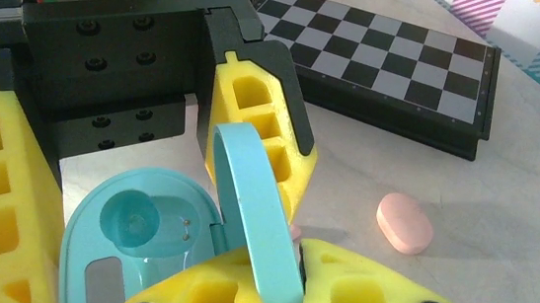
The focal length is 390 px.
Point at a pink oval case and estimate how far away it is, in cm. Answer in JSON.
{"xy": [404, 223], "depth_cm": 36.9}
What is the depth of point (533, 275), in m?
0.36
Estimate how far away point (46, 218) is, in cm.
9.9
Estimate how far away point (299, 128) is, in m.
0.12
